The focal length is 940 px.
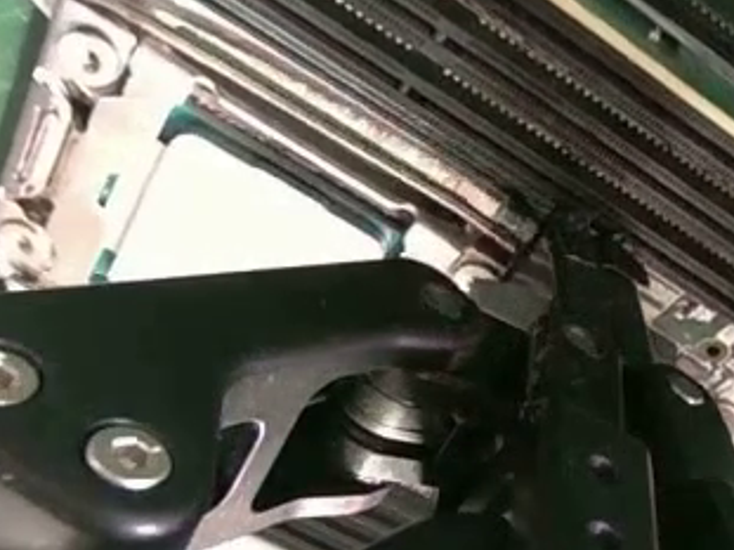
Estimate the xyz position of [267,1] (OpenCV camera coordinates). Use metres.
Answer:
(-0.014, -0.039, 0.139)

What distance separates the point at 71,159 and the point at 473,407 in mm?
88

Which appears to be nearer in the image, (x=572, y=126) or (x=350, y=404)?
(x=350, y=404)

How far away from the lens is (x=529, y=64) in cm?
13.6

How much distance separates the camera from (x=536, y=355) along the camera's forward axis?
110 mm

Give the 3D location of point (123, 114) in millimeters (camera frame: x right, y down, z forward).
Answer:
(-37, -25, 154)

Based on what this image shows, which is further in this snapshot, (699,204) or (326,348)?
(699,204)

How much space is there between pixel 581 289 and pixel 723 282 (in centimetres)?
3.6

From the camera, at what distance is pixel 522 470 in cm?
8.8

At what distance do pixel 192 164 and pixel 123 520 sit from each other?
0.310 feet

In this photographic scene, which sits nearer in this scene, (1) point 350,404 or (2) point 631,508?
(2) point 631,508

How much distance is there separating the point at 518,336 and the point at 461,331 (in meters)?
0.014

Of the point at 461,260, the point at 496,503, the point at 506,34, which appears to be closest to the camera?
the point at 496,503

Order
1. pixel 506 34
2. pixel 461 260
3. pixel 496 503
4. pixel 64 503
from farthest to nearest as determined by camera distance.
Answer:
pixel 461 260, pixel 506 34, pixel 496 503, pixel 64 503

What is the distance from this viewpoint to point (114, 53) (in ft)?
0.482

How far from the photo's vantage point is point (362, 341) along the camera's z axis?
0.098 m

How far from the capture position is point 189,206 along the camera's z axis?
16.2 cm

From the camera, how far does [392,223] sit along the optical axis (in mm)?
155

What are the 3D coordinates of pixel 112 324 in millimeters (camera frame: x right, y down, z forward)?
(-22, 4, 85)

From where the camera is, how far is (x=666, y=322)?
0.162 meters

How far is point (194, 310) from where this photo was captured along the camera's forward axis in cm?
9.1

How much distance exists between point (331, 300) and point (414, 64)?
0.053 meters

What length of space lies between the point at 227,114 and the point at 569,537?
0.096 meters
